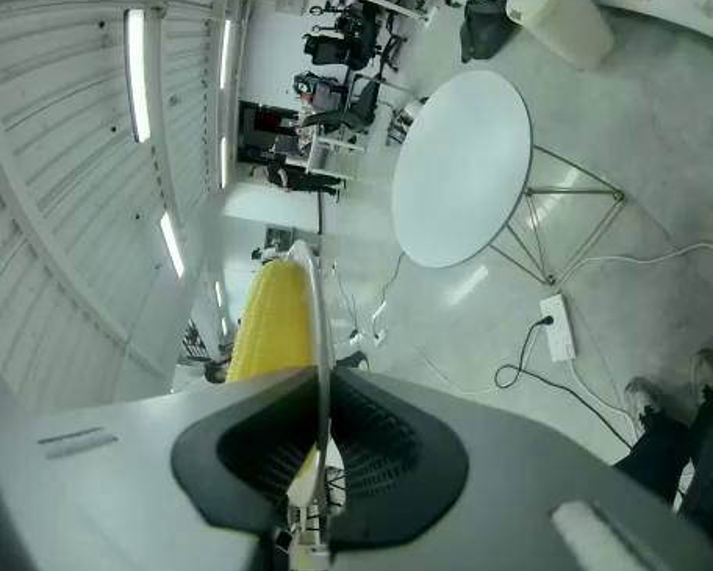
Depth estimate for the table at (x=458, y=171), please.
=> 0.46 metres
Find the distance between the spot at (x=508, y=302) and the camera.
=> 0.96 metres
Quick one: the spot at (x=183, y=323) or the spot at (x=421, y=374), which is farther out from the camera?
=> the spot at (x=183, y=323)
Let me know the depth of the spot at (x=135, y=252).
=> 2.16 metres
